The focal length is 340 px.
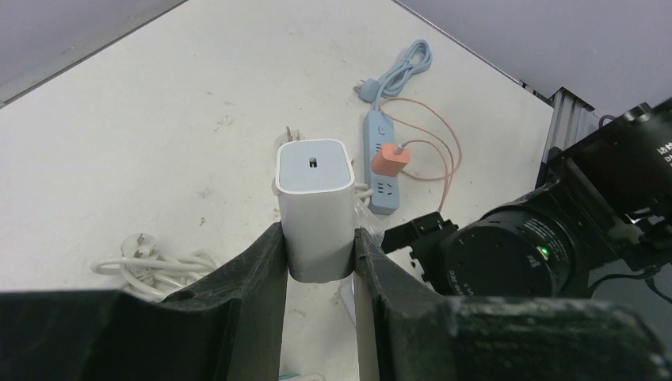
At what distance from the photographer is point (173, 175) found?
444mm

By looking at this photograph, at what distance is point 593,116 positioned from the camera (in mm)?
797

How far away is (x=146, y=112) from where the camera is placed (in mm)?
472

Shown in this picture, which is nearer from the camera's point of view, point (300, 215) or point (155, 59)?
point (300, 215)

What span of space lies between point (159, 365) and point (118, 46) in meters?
0.614

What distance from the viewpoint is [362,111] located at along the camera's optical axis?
0.591 metres

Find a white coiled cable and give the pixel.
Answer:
(154, 266)

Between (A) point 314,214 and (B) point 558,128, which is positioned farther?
(B) point 558,128

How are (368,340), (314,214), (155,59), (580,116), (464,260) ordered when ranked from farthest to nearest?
(580,116) > (155,59) > (464,260) > (314,214) > (368,340)

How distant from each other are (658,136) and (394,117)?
1.466 ft

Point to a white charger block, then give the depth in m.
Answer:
(315, 199), 0.112 m

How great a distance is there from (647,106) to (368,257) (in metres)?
0.194

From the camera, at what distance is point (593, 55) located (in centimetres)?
71.4

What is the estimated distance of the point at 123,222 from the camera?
0.400 meters

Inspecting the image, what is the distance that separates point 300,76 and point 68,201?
378 mm

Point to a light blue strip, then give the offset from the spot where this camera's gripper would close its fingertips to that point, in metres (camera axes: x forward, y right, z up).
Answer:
[384,202], offset (0.339, 0.077, 0.007)

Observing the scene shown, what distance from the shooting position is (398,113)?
0.613 m

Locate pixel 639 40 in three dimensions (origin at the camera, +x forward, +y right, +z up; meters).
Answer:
(0.661, 0.595, 0.301)

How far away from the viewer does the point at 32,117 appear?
42.4 cm

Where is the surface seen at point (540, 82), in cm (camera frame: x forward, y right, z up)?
(80.6, 48.9, 26.5)
